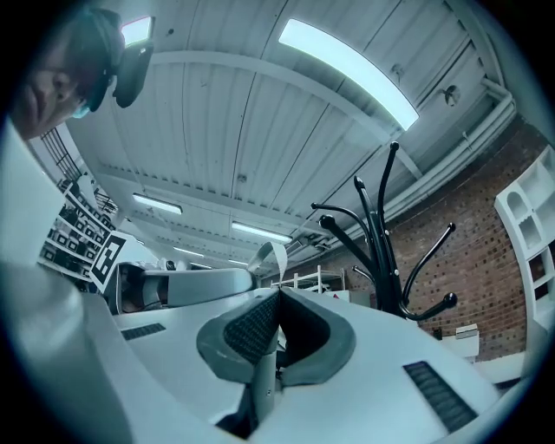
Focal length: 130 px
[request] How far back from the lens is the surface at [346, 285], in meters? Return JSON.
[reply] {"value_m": 2.307}
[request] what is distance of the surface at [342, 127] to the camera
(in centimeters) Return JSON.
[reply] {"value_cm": 112.1}
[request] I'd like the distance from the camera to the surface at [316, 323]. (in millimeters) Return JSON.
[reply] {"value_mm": 81}
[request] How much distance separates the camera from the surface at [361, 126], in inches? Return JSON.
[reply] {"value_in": 41.6}
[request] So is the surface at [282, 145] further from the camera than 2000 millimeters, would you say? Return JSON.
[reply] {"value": false}
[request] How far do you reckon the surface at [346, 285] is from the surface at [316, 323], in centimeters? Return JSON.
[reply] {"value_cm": 286.1}
